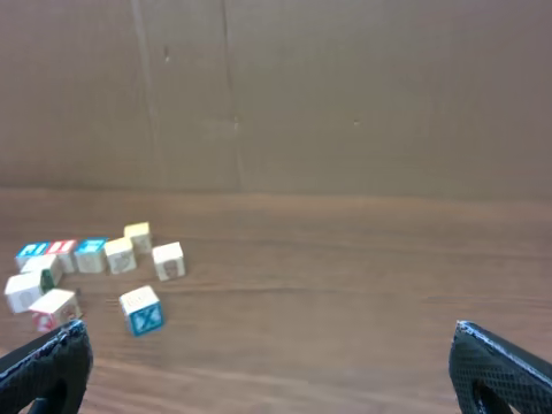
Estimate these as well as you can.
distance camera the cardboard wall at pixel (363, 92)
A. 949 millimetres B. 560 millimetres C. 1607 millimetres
B. 560 millimetres
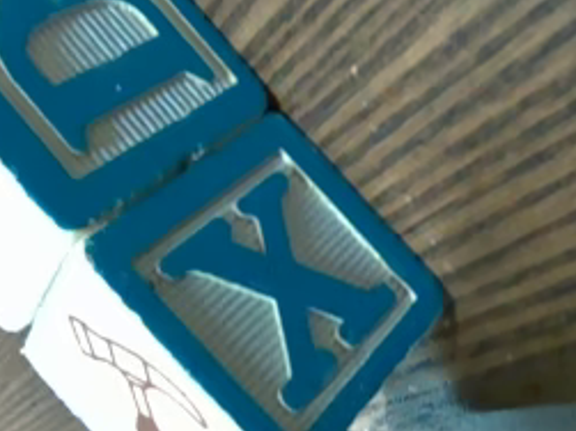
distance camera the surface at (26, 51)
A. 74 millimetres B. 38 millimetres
A. 74 millimetres
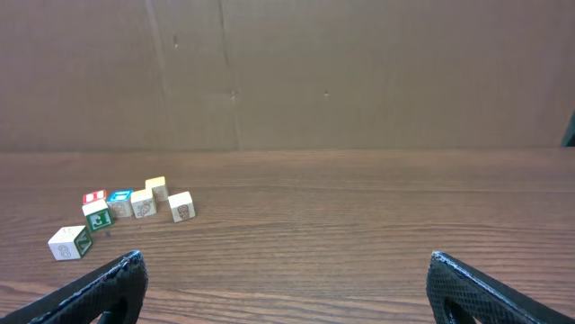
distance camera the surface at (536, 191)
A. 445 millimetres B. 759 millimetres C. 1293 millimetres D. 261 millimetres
A. 445 millimetres
